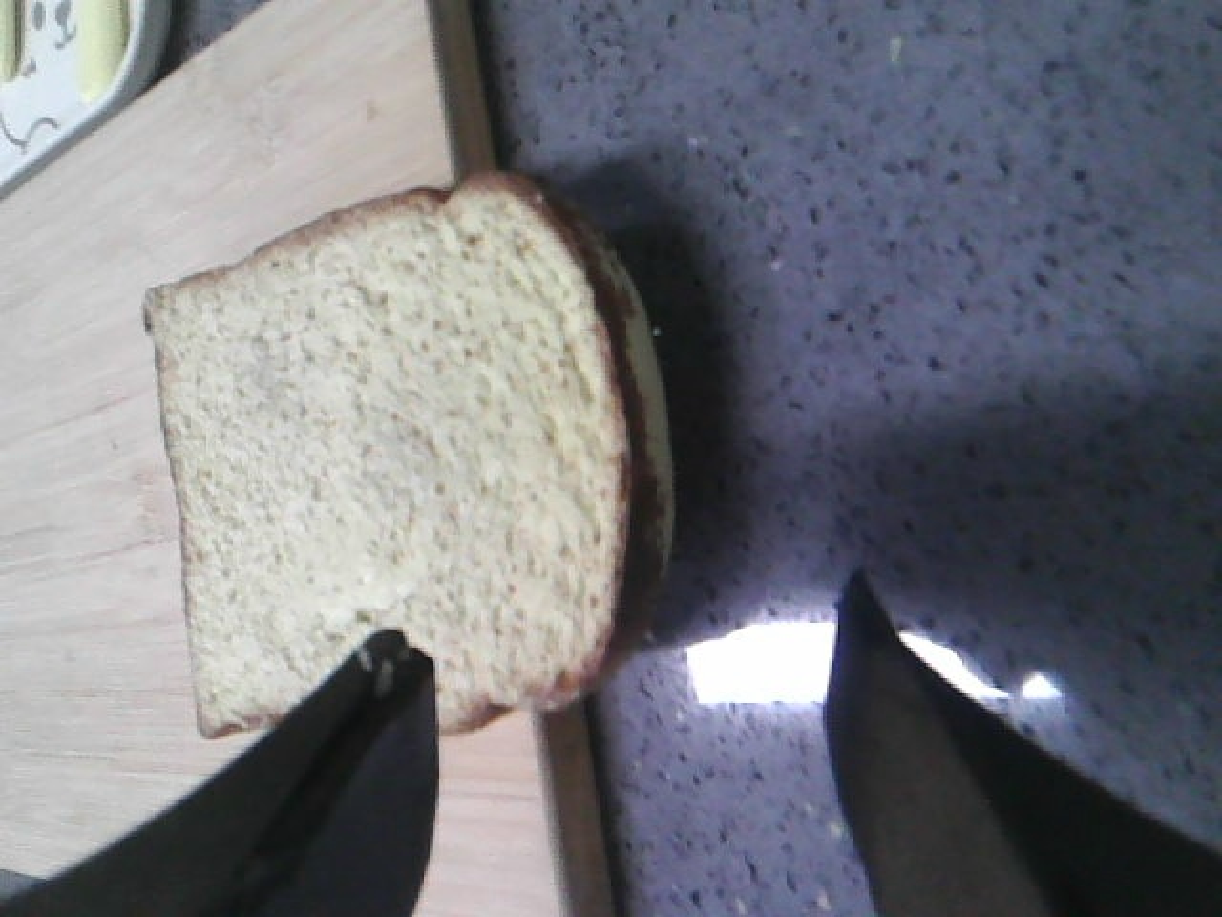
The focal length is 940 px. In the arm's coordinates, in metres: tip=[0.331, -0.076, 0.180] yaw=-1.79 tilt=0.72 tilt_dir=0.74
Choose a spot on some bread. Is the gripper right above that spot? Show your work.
Bread: at (413, 409)
Where the gripper would land: (849, 616)
Offset right in the image ≈ -0.079 m
Offset up in the image ≈ 0.041 m
Image right, in the arm's axes = (cos(yaw), sin(yaw)) = (cos(-1.79), sin(-1.79)) = (-0.217, -0.976)
Image up, in the arm's axes = (-sin(yaw), cos(yaw)) = (0.976, -0.217)
Move = offset right × image right + offset up × image up = -0.079 × (-0.217, -0.976) + 0.041 × (0.976, -0.217) = (0.057, 0.068) m
New position = tip + move = (0.331, -0.076) + (0.057, 0.068) = (0.388, -0.008) m
Length of the move = √(0.057² + 0.068²) = 0.089 m
Lined up (within 0.02 m)? 0.089 ≥ 0.02, so no
